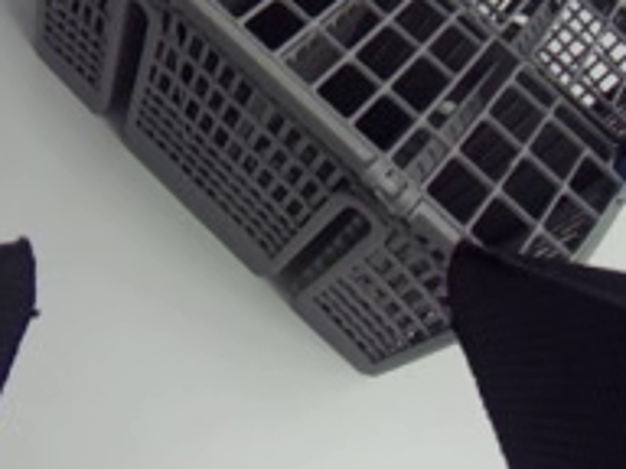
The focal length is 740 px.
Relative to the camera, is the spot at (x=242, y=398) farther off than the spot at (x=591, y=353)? Yes
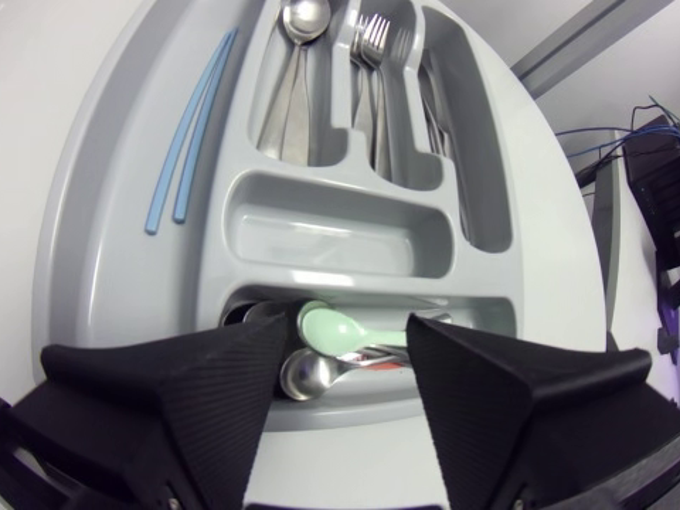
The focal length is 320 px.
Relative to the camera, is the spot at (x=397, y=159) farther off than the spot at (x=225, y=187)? Yes
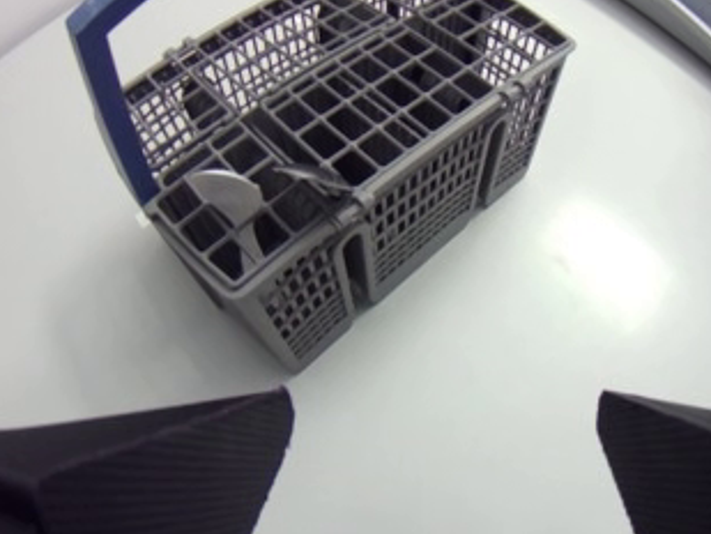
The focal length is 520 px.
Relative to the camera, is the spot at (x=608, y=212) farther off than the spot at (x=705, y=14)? No
